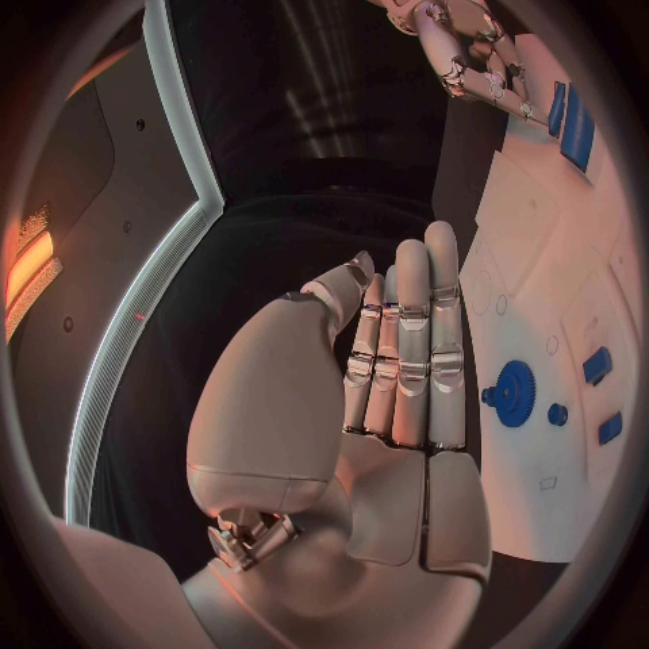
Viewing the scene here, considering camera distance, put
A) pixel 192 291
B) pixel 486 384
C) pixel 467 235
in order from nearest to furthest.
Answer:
pixel 486 384
pixel 467 235
pixel 192 291

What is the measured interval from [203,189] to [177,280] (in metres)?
0.627

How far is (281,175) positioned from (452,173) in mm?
1074

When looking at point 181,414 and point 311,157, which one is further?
point 311,157

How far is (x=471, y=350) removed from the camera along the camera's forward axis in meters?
0.257

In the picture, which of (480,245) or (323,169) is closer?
(480,245)

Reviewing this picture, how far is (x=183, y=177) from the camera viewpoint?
0.921 m

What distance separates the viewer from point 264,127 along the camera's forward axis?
0.899m

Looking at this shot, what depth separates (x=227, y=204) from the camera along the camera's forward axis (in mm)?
1294

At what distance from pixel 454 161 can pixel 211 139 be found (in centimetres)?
166.3

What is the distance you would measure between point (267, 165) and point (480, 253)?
4.363 feet

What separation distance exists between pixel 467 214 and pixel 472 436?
0.348 meters

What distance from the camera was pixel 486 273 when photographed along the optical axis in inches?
8.77

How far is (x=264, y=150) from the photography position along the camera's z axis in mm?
996

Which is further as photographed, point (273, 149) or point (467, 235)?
point (273, 149)

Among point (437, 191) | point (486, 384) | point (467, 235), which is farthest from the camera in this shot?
point (437, 191)

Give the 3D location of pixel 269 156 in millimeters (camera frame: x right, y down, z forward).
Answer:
(-387, -921, 1013)

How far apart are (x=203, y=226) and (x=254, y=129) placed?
67.8 cm

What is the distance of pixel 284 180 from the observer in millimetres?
1088

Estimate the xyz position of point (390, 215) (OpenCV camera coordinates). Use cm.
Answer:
(31.2, -42.6, 80.3)

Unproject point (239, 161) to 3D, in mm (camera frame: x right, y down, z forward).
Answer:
(-653, -986, 1081)

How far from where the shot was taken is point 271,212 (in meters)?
1.053

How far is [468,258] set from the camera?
288mm
